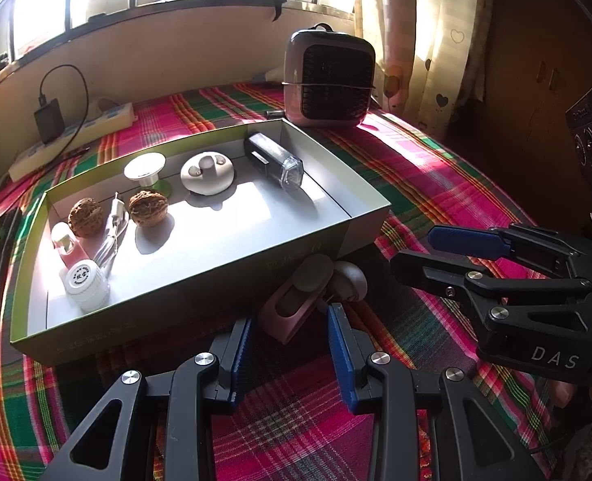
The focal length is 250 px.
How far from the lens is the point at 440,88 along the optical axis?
0.639 m

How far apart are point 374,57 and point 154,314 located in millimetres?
348

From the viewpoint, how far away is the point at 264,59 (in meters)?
0.458

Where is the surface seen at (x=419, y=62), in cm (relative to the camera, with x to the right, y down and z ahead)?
(39.0, -55.8, 56.9)

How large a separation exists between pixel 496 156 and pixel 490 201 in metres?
0.702

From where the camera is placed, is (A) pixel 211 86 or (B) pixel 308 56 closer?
(B) pixel 308 56

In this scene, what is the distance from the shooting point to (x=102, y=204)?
171mm

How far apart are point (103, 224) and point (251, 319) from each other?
0.149m

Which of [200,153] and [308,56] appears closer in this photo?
[200,153]

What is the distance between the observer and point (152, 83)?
371 mm

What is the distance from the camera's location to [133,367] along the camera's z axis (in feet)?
0.323

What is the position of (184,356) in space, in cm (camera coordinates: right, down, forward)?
(-5.7, 5.9, 10.9)

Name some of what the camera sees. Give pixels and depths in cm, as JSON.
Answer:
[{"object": "box", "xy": [194, 296], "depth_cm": 10.7}]

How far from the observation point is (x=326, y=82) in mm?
255

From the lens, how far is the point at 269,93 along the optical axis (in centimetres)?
42.3

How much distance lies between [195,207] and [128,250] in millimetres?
61

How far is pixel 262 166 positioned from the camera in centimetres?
19.9

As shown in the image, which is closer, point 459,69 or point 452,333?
point 452,333
